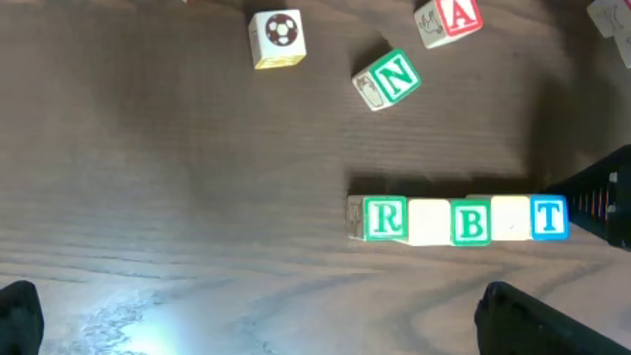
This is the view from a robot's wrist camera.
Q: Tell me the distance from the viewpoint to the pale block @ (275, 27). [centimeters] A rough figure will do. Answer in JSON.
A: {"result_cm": 29}
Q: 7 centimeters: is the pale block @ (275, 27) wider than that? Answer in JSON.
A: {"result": false}
